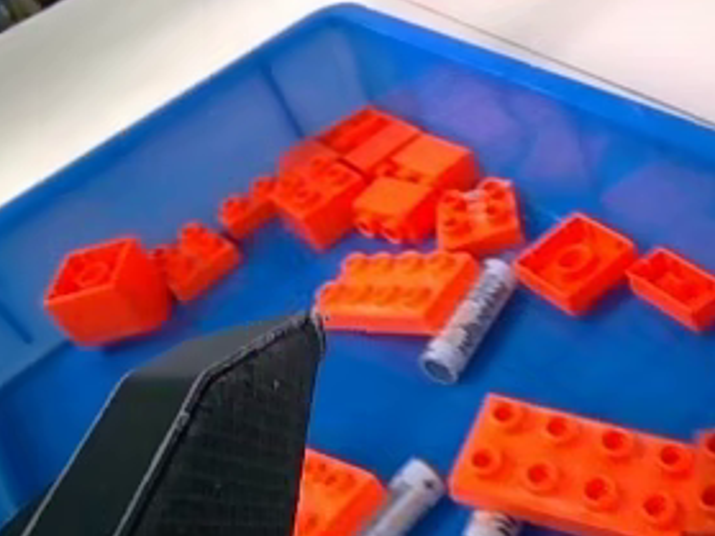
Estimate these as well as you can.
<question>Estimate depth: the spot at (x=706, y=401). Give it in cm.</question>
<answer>26.9</answer>
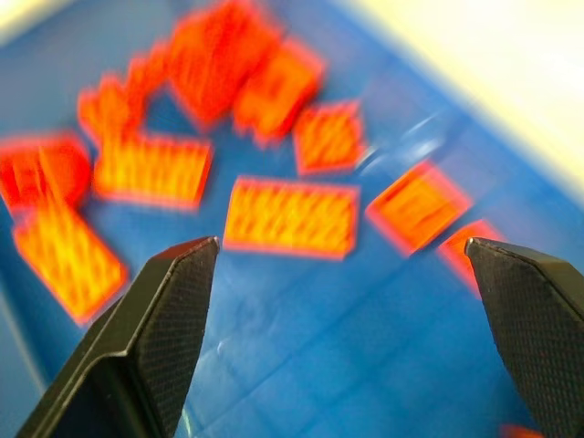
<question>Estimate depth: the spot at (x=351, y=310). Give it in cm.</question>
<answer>17.4</answer>
